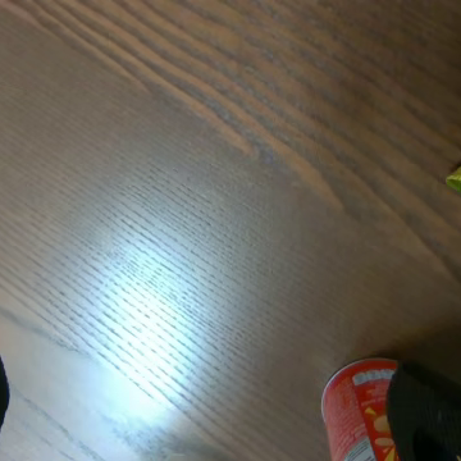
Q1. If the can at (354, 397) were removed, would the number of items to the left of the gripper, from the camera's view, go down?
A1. no

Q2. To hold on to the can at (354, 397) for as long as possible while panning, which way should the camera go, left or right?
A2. right

